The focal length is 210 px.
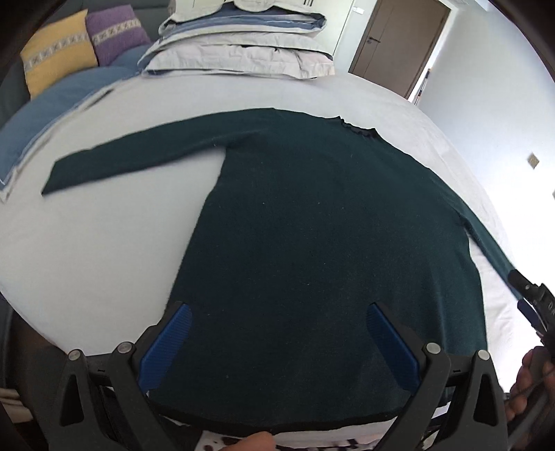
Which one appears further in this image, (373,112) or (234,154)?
(373,112)

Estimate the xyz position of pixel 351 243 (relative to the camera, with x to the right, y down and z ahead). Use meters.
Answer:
(0.081, 0.005, 0.225)

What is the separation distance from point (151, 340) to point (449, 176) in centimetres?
72.8

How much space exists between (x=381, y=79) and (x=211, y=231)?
289.5 cm

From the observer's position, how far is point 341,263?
0.21m

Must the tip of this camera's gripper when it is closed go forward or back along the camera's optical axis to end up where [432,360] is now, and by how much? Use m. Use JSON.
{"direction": "back", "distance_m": 0.076}

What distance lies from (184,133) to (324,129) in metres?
0.25

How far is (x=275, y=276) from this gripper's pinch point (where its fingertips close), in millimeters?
56

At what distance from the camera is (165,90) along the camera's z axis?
1.361 ft

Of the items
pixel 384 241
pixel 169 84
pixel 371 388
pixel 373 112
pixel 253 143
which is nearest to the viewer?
pixel 371 388

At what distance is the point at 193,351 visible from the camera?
0.14 m

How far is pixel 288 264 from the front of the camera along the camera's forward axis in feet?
0.64

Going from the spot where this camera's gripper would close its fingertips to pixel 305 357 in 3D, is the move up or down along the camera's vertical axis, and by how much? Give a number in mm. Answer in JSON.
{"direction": "down", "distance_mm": 61}

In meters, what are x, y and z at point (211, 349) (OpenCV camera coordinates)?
(-0.050, 0.084, 0.140)

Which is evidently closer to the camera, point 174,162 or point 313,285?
point 313,285

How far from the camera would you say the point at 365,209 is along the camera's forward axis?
0.858 feet

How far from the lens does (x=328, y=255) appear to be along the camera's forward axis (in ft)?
0.69

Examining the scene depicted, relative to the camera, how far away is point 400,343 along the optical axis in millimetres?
70

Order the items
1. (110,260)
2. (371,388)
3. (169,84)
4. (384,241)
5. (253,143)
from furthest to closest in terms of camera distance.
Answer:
(169,84), (253,143), (384,241), (110,260), (371,388)

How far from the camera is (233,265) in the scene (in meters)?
0.18

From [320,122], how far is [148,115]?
0.37 meters

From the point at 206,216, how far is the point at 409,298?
0.24 metres

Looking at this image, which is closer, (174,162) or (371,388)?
(371,388)

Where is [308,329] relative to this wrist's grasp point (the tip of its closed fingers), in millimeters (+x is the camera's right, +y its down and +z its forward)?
(25, 41, 35)

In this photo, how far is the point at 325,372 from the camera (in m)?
0.15

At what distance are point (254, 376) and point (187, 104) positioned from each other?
0.51 meters

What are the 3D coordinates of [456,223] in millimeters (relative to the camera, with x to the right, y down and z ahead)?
(350, -29, 308)
